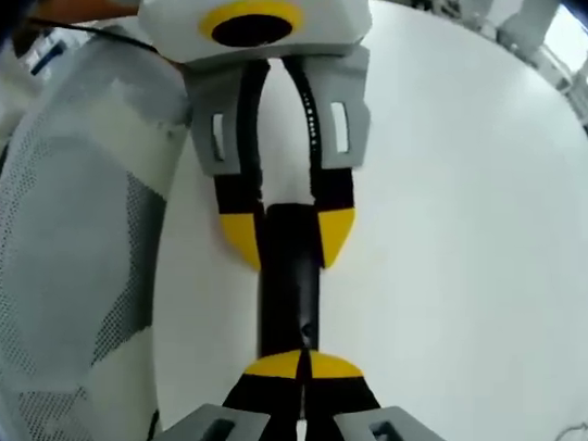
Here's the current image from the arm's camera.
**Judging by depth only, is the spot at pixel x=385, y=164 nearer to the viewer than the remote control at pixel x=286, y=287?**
No

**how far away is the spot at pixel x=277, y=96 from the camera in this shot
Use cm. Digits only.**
21.5

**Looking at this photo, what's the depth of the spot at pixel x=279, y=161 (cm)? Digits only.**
18.6

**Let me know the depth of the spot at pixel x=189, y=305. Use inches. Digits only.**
5.9

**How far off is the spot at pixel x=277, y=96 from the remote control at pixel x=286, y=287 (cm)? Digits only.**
18.9

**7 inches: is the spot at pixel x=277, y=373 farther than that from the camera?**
No

